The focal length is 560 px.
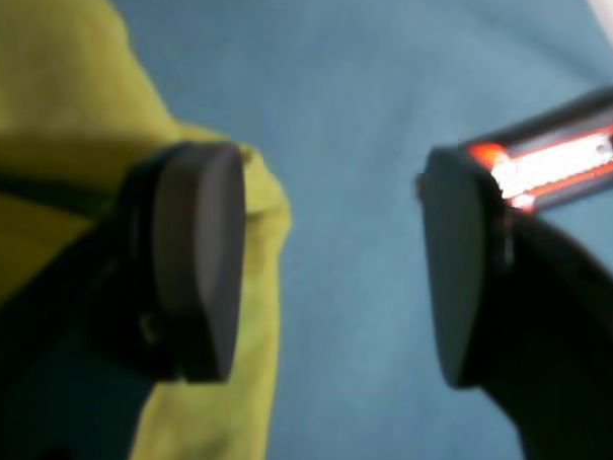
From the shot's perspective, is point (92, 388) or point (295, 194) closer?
point (92, 388)

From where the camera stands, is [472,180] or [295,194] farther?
[295,194]

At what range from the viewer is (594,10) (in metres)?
0.22

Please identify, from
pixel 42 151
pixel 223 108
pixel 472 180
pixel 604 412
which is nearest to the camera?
pixel 604 412

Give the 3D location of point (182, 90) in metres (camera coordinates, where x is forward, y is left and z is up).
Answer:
(0.173, 0.038, 0.043)

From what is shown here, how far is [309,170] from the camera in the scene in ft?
0.62

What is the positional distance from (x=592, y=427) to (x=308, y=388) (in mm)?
143

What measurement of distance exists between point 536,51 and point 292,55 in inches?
3.99

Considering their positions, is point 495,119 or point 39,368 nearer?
point 39,368

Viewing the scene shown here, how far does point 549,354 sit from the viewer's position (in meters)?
0.07

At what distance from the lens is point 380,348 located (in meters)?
0.21

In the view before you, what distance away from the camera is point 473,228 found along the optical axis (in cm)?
8.7

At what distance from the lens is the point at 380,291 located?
205 millimetres

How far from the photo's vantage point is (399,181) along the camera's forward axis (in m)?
0.20

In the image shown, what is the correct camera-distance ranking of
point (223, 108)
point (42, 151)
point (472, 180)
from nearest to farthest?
point (472, 180)
point (42, 151)
point (223, 108)

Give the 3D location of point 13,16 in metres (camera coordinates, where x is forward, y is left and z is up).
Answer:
(0.140, 0.073, 0.053)

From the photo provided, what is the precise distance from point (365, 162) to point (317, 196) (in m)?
0.02

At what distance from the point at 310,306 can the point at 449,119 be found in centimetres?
8.6

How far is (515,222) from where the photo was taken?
0.09 m

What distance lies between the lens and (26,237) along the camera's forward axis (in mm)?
138

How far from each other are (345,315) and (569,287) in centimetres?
13.4

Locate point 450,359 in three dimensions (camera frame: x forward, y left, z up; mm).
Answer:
(96, -25, -22)

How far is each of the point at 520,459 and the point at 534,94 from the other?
0.15 m
